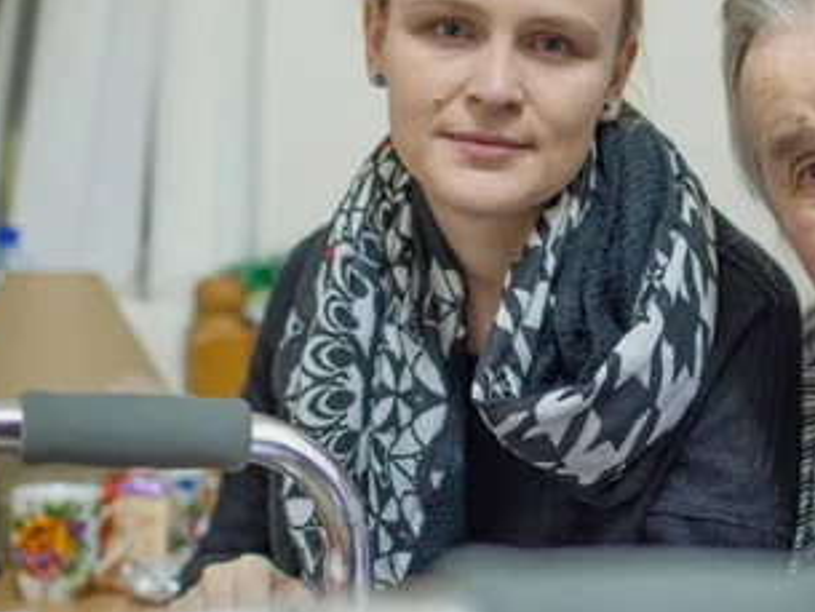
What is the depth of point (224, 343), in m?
2.051
